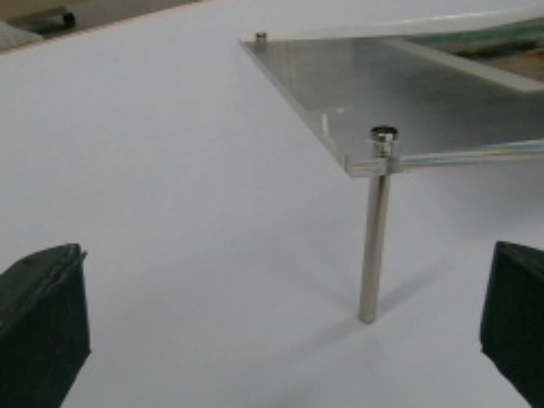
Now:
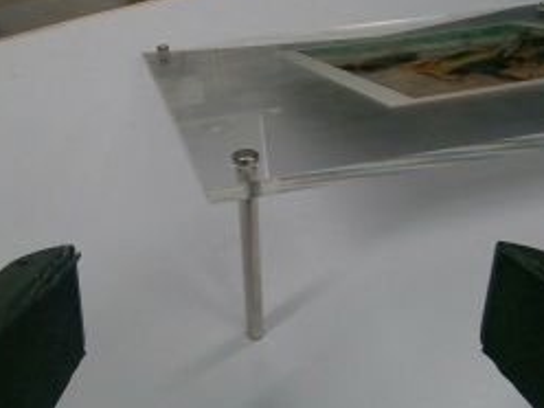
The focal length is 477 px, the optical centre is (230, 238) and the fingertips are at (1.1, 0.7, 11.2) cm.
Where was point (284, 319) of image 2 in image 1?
[397, 303]
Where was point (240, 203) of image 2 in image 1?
[372, 180]
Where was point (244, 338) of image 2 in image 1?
[355, 322]
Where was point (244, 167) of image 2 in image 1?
[382, 144]
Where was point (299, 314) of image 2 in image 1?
[413, 300]
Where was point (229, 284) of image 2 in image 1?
[342, 267]
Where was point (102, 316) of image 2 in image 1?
[201, 299]
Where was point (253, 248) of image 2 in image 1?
[380, 228]
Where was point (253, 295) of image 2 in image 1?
[371, 276]
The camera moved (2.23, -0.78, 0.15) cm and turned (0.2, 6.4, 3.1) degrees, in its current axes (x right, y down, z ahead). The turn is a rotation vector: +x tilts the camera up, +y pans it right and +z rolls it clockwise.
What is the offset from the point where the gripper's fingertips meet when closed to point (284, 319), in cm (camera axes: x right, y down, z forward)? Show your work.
In image 1: (397, 303)
Lens distortion: small
Corrected for the turn = (397, 303) rotated by (-0.2, -6.4, -3.1) degrees = (342, 295)
Disparity in x = 342 − 284 = 58 px
Pixels from centre = 342 − 230 = 112 px
Depth = (focal length × move right − pixels from centre × move ahead) / disparity = (477 × 2.23 − 112 × 0.15) / 58 = (1063.71 − 16.8) / 58 = 1046.91 / 58 = 18.1 cm
Right of the camera = (x − centre x) × depth / focal length = (284 − 230) × 18.1 / 477 = 2.0 cm
Down from the camera = (y − centre y) × depth / focal length = (319 − 238) × 18.1 / 477 = 3.1 cm
From the fingertips = (right, down, depth) − fingertips = (2.0, 3.1, 18.1) − (1.1, 0.7, 11.2) = (0.9, 2.4, 6.9) cm
Would the fingertips close on that exact spot? no
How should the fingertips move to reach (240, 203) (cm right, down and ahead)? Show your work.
In image 1: (372, 180)
Lens distortion: small
Corrected for the turn = (372, 180) rotated by (-0.2, -6.4, -3.1) degrees = (312, 177)
Disparity in x = 312 − 240 = 72 px
Pixels from centre = 312 − 230 = 82 px
Depth = (focal length × move right − pixels from centre × move ahead) / disparity = (477 × 2.23 − 82 × 0.15) / 72 = (1063.71 − 12.3) / 72 = 1051.41 / 72 = 14.6 cm
Right of the camera = (x − centre x) × depth / focal length = (240 − 230) × 14.6 / 477 = 0.3 cm
Down from the camera = (y − centre y) × depth / focal length = (203 − 238) × 14.6 / 477 = -1.1 cm
From the fingertips = (right, down, depth) − fingertips = (0.3, -1.1, 14.6) − (1.1, 0.7, 11.2) = (-0.8, -1.8, 3.4) cm
Would the fingertips close on that exact spot? no
